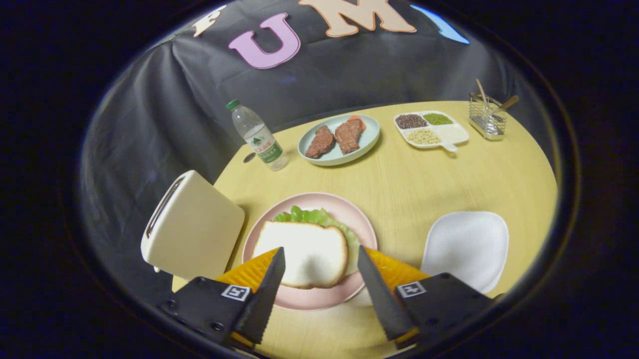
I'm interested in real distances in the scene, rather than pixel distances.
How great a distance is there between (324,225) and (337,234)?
0.037 metres

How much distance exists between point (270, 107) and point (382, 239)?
0.716 metres

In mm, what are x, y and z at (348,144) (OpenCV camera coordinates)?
(57, -107, 359)

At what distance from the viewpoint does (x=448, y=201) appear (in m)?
0.206

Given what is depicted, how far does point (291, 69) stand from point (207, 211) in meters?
0.622

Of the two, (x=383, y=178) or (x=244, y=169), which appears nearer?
(x=383, y=178)

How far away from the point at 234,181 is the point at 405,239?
0.498 meters

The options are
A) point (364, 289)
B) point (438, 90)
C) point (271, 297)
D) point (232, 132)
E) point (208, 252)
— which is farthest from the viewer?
point (232, 132)

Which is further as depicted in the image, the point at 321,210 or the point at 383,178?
the point at 383,178

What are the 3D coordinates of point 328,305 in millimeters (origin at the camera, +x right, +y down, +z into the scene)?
(6, 171, 151)

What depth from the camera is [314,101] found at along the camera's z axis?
59.4 centimetres

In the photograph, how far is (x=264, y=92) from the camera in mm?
563

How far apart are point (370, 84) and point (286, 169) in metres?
0.479

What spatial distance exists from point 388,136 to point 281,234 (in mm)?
337

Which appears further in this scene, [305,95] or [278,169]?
[305,95]

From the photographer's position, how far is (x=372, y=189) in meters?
0.281

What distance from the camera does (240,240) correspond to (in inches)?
11.53

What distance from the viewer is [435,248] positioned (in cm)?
16.4

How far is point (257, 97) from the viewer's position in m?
0.580

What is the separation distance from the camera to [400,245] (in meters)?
0.195

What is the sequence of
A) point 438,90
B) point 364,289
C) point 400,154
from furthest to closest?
point 438,90 → point 400,154 → point 364,289

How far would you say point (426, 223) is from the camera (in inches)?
7.89

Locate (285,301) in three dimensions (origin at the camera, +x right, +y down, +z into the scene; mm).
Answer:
(-54, 186, 168)
